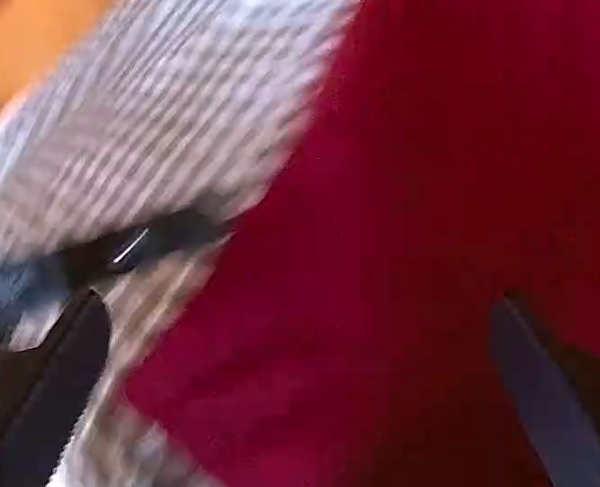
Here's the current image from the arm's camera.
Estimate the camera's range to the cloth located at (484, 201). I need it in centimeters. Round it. 24 cm
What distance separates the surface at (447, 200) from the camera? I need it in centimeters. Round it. 26 cm
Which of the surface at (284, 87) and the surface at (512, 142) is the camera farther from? The surface at (284, 87)
